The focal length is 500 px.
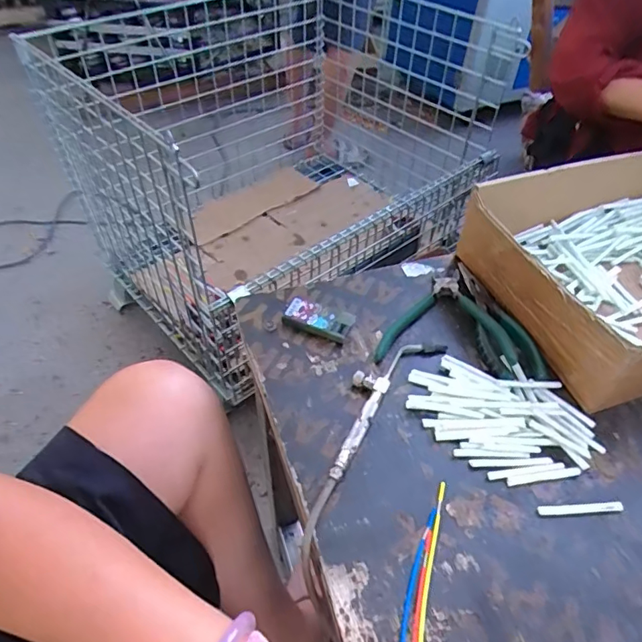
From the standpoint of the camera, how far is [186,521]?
1.543 feet

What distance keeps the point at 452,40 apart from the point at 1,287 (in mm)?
1296

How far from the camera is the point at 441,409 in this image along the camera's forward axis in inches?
17.05

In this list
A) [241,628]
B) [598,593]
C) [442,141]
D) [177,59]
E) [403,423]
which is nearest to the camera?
[241,628]

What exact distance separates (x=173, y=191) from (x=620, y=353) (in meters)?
0.59

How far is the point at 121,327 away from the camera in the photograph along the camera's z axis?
49.18 inches

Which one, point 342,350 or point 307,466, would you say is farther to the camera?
point 342,350

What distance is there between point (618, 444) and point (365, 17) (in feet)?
3.92

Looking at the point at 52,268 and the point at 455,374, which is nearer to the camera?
the point at 455,374

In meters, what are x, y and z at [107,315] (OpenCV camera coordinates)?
(-0.548, -0.013, 1.283)

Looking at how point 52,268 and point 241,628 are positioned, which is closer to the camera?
point 241,628

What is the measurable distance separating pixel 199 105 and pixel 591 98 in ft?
2.75

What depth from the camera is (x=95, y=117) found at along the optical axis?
35.39 inches

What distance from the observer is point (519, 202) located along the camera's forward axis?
1.790ft

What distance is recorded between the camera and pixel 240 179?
1478mm

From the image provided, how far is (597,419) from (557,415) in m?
0.04

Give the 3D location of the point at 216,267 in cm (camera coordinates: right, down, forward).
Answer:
(-25.7, -13.1, 122.5)

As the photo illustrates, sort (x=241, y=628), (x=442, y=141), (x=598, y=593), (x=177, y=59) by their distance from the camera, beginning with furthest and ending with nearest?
(x=177, y=59)
(x=442, y=141)
(x=598, y=593)
(x=241, y=628)

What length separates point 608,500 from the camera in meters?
0.39

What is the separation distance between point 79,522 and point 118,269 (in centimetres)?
100.7

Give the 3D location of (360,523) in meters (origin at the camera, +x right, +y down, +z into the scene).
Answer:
(0.030, 0.151, 0.373)

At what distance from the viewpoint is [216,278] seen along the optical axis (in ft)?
4.08

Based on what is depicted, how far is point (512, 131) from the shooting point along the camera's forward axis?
1115 millimetres
